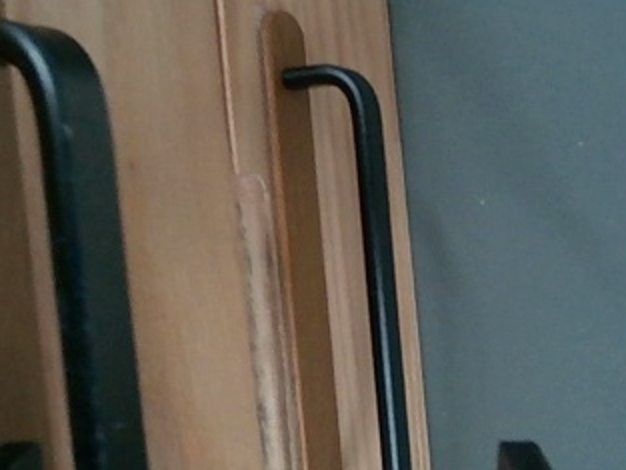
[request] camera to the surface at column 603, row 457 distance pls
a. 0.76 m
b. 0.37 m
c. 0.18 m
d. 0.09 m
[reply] b
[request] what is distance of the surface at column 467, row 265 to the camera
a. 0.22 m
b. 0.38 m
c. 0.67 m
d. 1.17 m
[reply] b
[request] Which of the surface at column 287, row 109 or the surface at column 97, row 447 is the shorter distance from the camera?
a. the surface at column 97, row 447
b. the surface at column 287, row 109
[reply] a
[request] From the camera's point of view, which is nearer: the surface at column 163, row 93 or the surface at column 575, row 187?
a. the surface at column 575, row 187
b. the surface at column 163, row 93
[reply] b
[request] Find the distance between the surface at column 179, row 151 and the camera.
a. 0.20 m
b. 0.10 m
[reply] a
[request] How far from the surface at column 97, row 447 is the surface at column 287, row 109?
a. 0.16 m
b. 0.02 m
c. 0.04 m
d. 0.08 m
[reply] a
